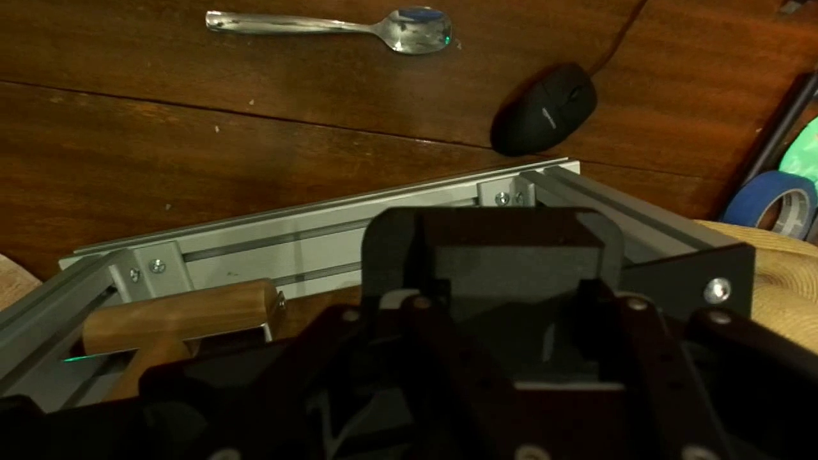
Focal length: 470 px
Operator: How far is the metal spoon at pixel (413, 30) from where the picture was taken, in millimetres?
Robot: It's roughly 409 millimetres from the lens.
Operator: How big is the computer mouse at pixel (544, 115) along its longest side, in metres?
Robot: That's around 0.107 metres.
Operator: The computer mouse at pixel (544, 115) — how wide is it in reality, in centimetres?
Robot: Looks like 6.0 centimetres.
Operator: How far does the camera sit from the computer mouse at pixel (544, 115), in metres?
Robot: 0.433 metres from the camera.
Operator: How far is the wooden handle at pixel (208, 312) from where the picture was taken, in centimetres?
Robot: Roughly 29.6 centimetres.
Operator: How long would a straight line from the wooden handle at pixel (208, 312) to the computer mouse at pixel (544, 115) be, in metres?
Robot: Approximately 0.326 metres.
